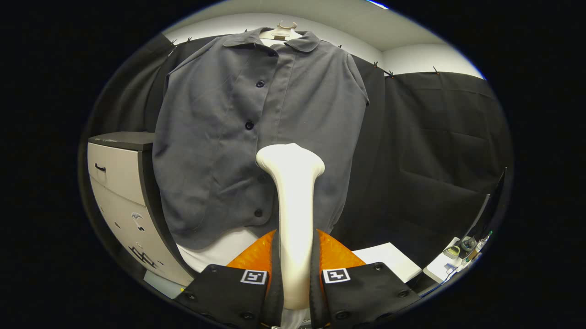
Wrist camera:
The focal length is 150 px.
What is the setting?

It is an indoor space enclosed by black curtains, with white walls above them.

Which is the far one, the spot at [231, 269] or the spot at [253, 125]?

The spot at [253, 125]

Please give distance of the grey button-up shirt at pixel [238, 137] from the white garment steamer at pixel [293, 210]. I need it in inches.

Approximately 7.3 inches

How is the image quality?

Fairly clear, with strong fisheye distortion

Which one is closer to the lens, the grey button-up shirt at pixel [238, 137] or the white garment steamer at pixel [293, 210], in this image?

The white garment steamer

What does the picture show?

A gripper holds a white, T-shaped handheld object in front of a dark grey button-up garment on a hanger, with dark curtains behind.

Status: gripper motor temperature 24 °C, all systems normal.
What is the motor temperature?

24 °C

